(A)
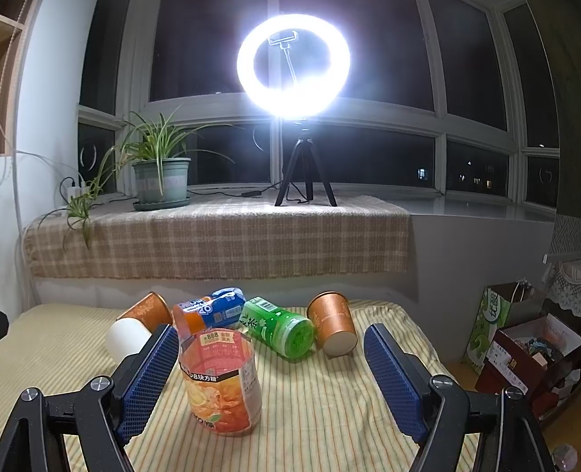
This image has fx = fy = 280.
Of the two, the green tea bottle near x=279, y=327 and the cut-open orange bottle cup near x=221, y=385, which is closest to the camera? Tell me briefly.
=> The cut-open orange bottle cup, I think.
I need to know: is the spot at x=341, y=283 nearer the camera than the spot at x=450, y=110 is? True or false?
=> true
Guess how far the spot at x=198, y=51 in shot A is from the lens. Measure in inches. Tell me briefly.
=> The depth is 42.5 inches.
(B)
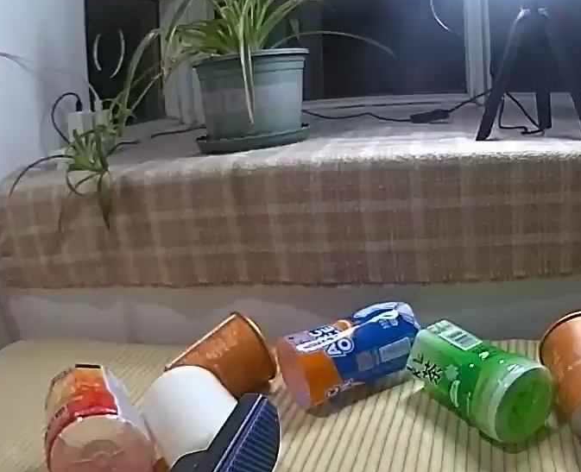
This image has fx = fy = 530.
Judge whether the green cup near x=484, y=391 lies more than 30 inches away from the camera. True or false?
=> false
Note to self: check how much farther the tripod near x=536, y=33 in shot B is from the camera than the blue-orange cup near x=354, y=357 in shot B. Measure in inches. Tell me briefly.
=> by 2.6 inches
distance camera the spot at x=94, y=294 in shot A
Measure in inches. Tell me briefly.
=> Close to 20.2 inches.
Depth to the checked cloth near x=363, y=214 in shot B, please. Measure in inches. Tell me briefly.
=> Roughly 20.3 inches from the viewpoint.
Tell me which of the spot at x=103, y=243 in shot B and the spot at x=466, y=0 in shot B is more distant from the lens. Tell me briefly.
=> The spot at x=466, y=0 in shot B is the farther one.
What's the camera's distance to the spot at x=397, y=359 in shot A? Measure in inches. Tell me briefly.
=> The camera is 3.3 inches from the spot at x=397, y=359 in shot A.
